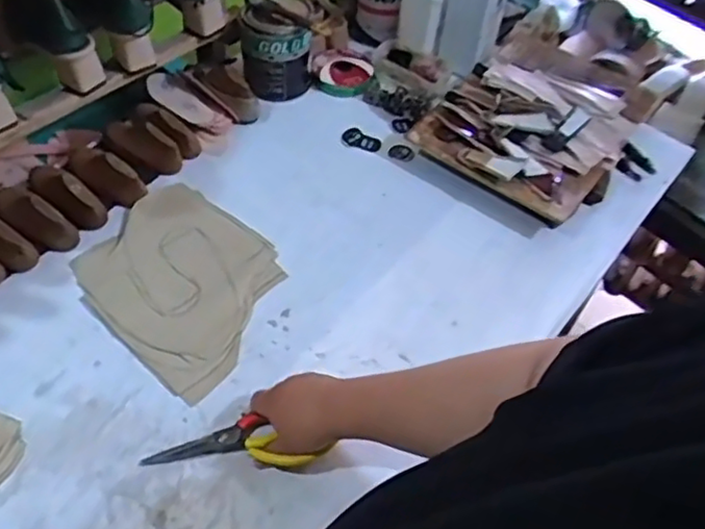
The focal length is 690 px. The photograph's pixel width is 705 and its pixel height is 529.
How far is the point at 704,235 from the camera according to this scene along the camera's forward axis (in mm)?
1215

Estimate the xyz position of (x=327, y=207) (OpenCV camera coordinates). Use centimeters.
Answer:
(-3.5, -8.1, 97.4)

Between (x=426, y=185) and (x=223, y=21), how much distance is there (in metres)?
0.39

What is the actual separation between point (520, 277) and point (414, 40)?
18.82 inches

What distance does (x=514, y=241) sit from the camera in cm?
96.6

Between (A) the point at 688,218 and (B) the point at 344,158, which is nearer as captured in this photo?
(B) the point at 344,158

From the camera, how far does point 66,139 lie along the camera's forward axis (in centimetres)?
120.6

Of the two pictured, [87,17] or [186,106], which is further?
[186,106]

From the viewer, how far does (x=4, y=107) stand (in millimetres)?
855

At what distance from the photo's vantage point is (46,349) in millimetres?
803

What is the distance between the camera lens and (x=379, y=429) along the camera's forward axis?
2.097 feet

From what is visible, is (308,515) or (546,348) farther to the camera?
(308,515)

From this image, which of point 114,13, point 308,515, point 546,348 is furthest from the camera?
point 114,13

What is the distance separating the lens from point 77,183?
902mm

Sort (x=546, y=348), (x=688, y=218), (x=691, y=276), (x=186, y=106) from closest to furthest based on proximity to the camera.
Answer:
(x=546, y=348)
(x=186, y=106)
(x=688, y=218)
(x=691, y=276)

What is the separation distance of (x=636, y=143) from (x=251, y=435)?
2.446ft

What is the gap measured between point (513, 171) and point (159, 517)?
628 millimetres

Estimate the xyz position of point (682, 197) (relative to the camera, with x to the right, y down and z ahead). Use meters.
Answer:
(0.598, -0.122, 1.242)

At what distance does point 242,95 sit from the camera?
1.04 m

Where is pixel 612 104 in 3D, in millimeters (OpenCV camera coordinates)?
(408, -251, 1075)

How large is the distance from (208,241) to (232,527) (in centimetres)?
37.4

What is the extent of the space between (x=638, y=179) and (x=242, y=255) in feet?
2.03

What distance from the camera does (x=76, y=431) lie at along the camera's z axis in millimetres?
750
